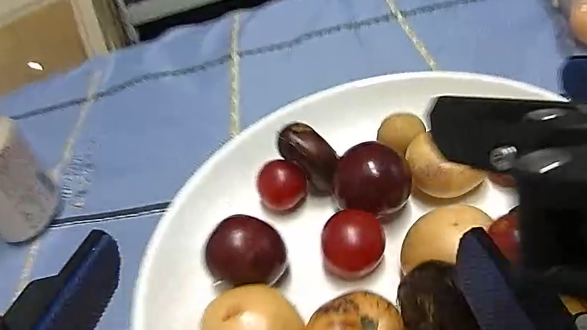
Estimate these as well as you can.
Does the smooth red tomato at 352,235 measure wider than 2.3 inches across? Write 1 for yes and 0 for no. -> 0
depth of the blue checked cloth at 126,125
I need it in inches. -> The depth is 14.3 inches.
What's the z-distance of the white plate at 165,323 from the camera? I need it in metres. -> About 0.177 metres from the camera.
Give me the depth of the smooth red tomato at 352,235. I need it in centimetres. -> The smooth red tomato at 352,235 sits about 19.1 centimetres away.
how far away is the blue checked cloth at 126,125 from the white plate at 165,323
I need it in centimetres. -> My estimate is 22.2 centimetres.
